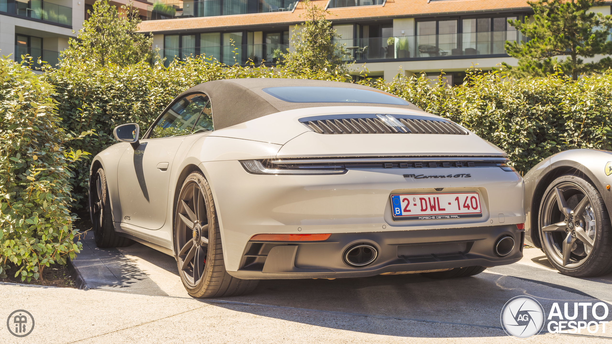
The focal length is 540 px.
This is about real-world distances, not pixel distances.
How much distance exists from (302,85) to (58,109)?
109 inches

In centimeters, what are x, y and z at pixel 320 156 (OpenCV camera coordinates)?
(7, -8, 274)

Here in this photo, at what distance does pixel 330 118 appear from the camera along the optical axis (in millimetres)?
3100

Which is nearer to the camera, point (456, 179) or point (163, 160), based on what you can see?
point (456, 179)

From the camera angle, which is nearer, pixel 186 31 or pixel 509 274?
pixel 509 274

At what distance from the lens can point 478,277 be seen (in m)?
4.07

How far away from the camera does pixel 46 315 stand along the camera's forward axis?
2885 mm

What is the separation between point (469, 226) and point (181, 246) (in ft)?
5.94

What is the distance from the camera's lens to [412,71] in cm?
3181

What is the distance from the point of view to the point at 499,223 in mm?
3010

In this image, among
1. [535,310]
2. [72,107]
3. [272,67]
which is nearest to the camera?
[535,310]

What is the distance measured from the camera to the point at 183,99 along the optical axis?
4.37 m

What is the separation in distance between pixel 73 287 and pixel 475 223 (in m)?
2.73

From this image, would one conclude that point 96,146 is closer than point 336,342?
No

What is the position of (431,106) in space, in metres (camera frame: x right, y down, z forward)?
(1.61, -0.84, 7.00)

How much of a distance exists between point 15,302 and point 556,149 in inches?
238

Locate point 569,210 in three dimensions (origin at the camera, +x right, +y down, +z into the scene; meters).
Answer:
(2.08, 0.30, 4.31)

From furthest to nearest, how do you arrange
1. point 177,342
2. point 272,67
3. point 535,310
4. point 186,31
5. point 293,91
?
point 186,31
point 272,67
point 293,91
point 535,310
point 177,342

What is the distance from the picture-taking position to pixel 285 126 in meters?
2.98

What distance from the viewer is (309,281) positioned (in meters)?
3.87

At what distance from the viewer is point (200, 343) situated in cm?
254

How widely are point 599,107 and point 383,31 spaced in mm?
28982

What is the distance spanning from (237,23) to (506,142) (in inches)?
1251
